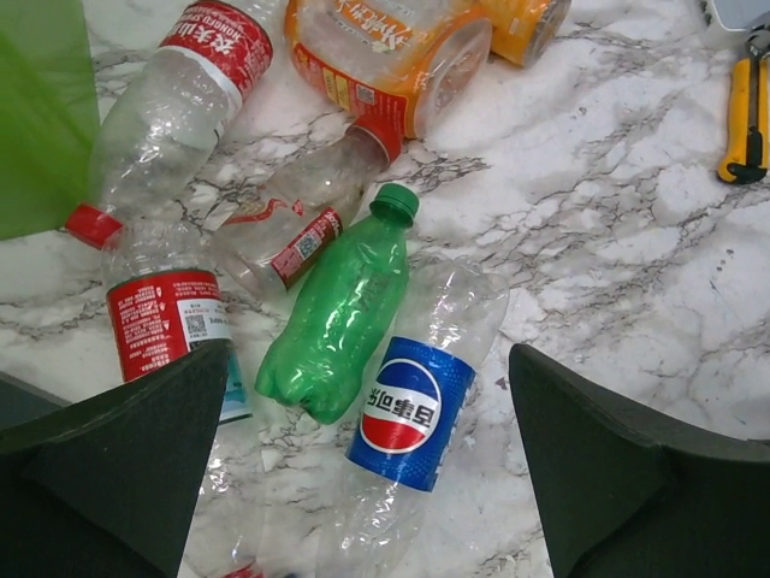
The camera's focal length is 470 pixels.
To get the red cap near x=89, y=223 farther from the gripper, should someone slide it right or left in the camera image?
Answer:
left
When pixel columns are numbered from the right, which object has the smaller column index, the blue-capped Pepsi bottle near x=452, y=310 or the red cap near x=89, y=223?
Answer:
the blue-capped Pepsi bottle
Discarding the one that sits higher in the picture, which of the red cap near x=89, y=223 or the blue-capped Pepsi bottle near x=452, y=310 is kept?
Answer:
the blue-capped Pepsi bottle
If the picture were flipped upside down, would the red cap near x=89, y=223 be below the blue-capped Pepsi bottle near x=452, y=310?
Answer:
yes
